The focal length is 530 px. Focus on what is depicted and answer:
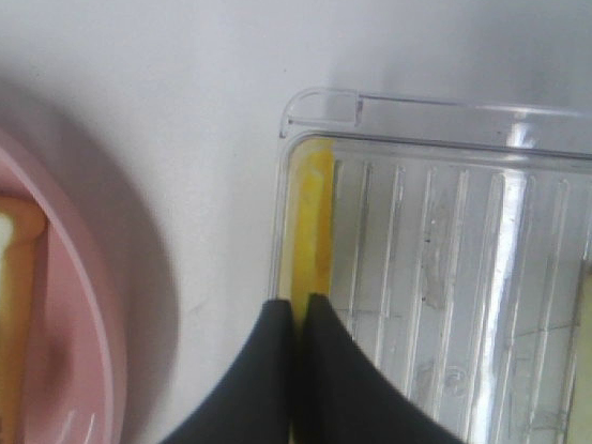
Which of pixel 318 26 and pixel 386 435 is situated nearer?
pixel 386 435

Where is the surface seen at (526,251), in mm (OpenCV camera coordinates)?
(82, 11, 195)

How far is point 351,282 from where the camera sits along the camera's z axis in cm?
20.1

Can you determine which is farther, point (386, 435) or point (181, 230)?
point (181, 230)

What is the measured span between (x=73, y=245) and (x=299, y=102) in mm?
90

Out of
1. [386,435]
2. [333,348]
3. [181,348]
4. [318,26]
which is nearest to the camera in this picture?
[386,435]

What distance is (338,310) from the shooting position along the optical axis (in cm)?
20.3

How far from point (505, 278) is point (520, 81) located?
70 millimetres

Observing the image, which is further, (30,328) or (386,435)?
(30,328)

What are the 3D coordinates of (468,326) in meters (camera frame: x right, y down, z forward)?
(0.063, 0.038, 0.201)

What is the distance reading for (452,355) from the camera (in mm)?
203

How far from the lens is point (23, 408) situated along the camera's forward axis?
20.6 centimetres

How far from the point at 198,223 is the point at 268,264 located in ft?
0.100

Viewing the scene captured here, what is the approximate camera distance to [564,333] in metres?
0.198

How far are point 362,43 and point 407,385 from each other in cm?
12.7

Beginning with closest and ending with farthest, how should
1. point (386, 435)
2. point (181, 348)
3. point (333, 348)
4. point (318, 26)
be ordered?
point (386, 435)
point (333, 348)
point (318, 26)
point (181, 348)

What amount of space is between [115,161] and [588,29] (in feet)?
0.565

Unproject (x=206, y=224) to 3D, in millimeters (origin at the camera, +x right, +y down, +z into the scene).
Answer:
(-34, 1, 200)

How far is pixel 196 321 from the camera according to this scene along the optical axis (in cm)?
20.7

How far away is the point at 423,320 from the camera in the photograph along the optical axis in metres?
0.201

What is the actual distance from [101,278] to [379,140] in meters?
0.108

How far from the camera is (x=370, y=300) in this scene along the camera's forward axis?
0.201 meters

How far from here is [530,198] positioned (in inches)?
7.55
